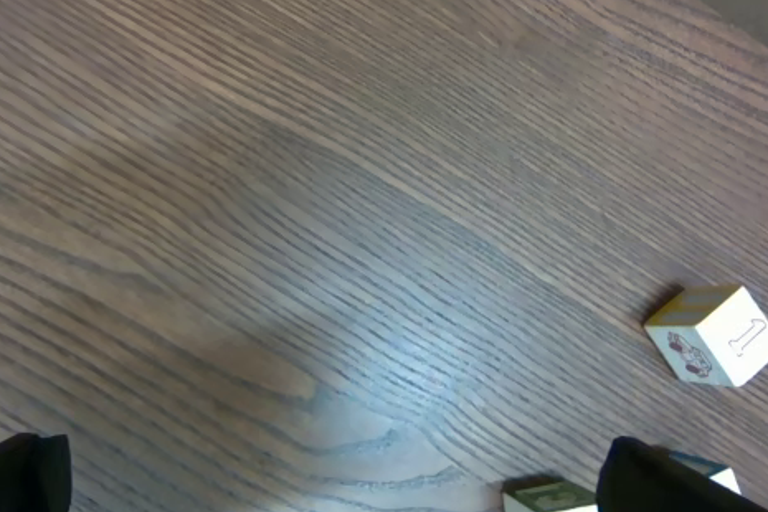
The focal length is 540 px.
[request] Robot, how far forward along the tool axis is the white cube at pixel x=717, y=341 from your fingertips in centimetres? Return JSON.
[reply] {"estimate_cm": 11.0}
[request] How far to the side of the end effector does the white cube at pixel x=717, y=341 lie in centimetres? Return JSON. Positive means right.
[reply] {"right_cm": 16.2}
